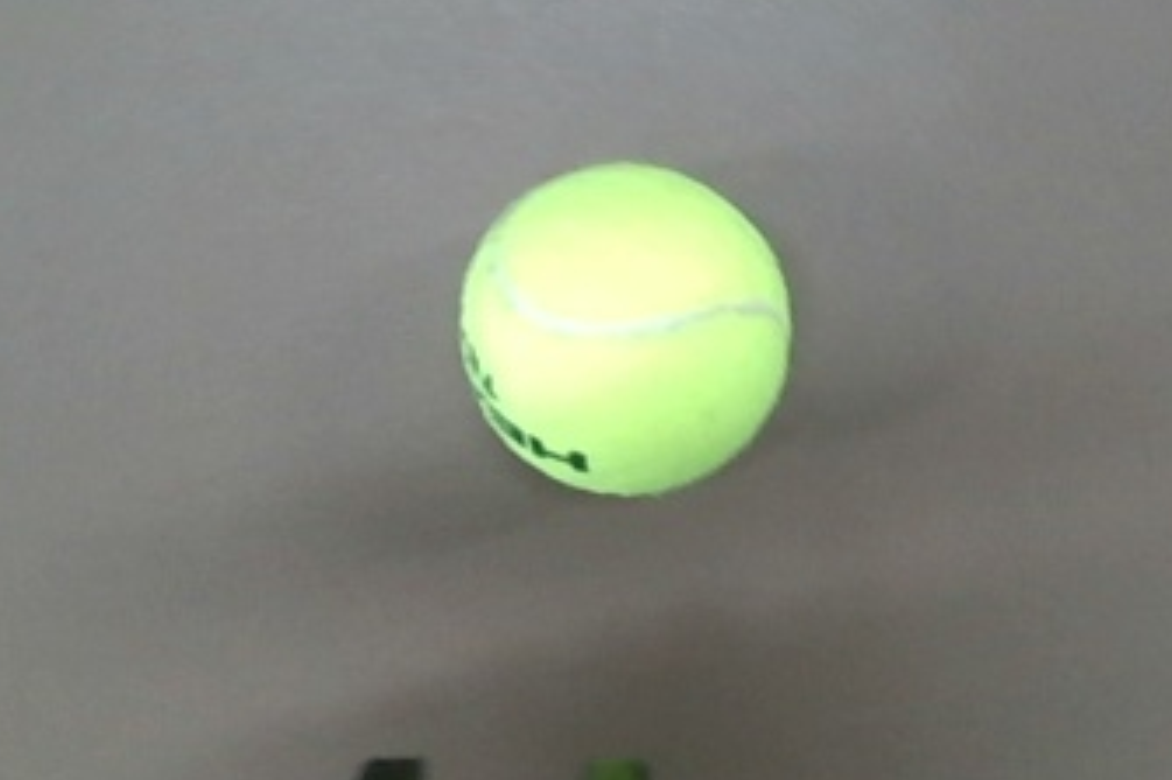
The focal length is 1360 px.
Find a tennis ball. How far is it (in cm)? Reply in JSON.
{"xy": [624, 327], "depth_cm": 23.8}
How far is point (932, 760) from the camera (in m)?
0.301
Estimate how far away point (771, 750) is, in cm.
30.2
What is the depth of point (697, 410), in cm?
24.3
